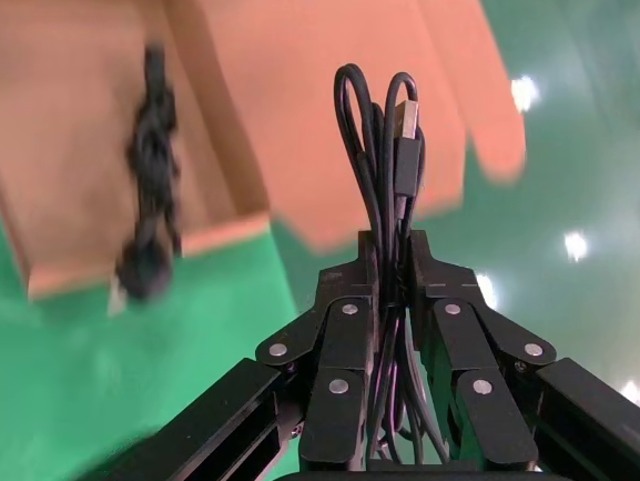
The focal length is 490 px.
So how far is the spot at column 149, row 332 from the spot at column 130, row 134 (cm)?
about 16.9 centimeters
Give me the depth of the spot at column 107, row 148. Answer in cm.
about 41.7 centimeters
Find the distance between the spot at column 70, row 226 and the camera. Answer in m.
about 0.388 meters
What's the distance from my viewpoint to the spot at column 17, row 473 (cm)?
about 33.4 centimeters
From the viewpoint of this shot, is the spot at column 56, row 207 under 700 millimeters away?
yes
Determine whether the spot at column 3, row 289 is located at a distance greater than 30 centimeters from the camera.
yes
